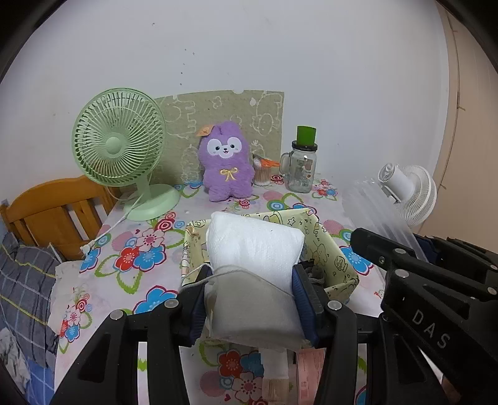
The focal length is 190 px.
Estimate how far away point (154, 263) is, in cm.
32.4
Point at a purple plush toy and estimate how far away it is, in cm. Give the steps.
Pixel: (226, 165)
Edges: (201, 165), (250, 157)
Span in pixels = √((250 − 201)² + (165 − 157)²) = 50 px
Physical span ≈ 13.2 cm
Depth = focal length × physical span / span in pixels = 190 × 13.2 / 50 = 50.2 cm
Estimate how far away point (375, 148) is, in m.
0.65
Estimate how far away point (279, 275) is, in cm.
10.3
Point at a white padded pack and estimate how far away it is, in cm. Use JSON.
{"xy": [254, 259], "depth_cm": 10.3}
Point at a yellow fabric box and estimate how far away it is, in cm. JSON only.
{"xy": [330, 249], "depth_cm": 23.7}
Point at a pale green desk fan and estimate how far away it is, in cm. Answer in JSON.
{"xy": [120, 156], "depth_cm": 29.2}
